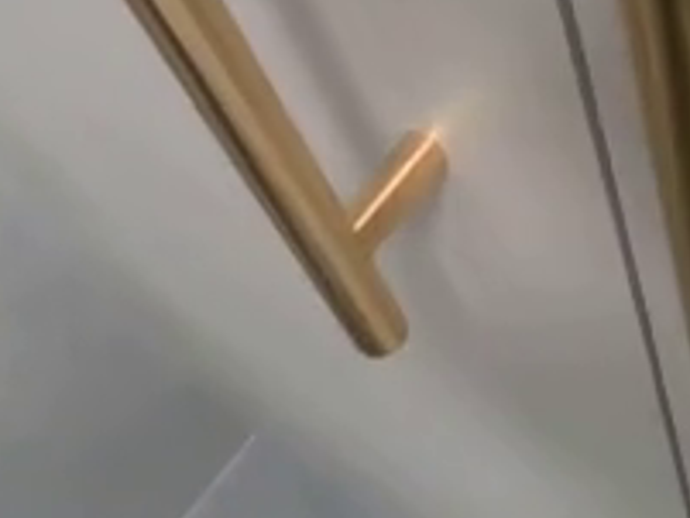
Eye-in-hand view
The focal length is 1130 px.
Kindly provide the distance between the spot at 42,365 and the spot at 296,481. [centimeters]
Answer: 24
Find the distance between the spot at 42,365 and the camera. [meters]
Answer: 0.69
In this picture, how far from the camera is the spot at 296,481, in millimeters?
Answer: 845
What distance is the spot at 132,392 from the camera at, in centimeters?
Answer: 75
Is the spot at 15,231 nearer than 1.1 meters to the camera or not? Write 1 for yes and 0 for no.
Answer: 1
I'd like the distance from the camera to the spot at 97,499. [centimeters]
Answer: 78
